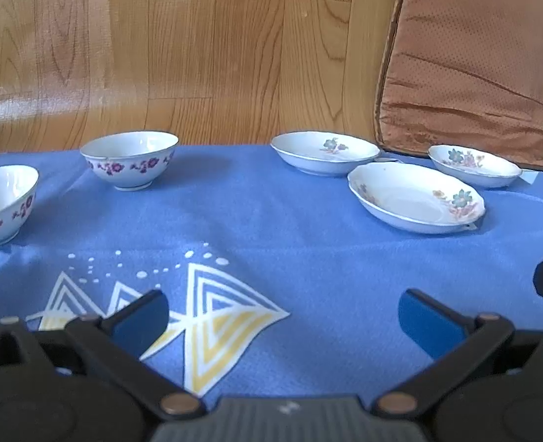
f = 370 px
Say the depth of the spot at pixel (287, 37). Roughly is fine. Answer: Estimated at 45 centimeters.
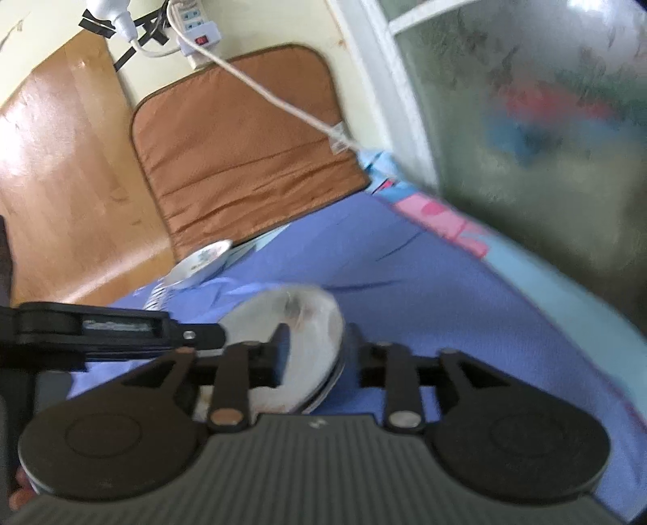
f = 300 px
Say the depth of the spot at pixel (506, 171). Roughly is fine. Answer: Estimated at 36 centimeters.
